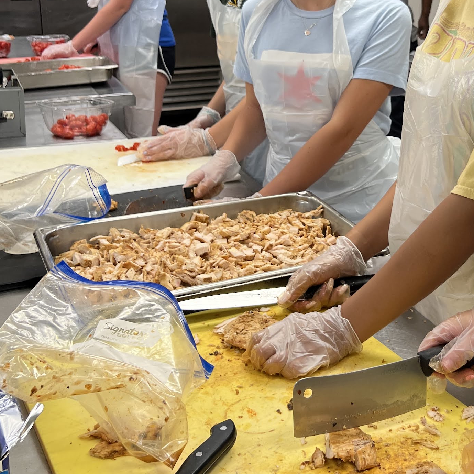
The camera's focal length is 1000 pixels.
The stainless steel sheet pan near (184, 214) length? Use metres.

0.6 meters

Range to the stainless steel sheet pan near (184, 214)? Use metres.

1.8 meters

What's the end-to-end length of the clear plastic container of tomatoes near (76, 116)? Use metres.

0.2 meters

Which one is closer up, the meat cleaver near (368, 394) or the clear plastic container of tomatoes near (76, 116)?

the meat cleaver

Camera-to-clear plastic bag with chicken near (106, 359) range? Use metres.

1.2 meters

